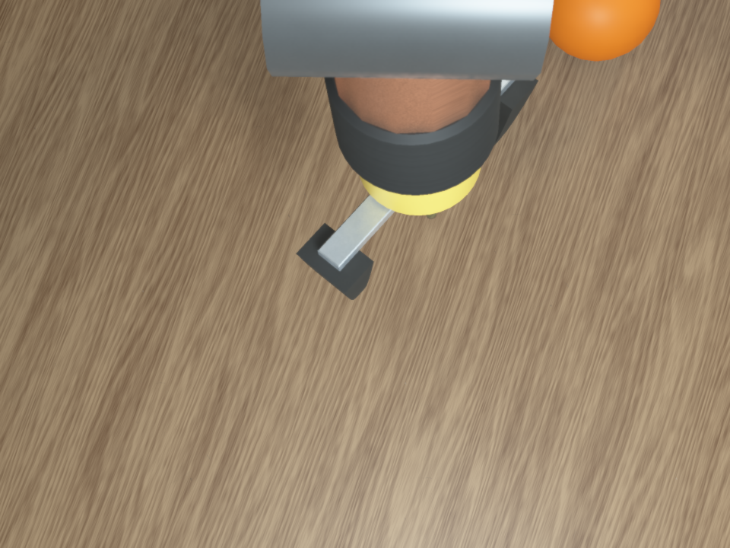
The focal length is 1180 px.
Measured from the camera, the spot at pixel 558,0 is 71.9 centimeters away.
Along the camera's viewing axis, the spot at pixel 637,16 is 71.4 centimeters out.
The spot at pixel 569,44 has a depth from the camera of 73.2 centimeters.
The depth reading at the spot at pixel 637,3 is 71.1 centimeters.
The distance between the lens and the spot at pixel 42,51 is 77.6 centimeters.
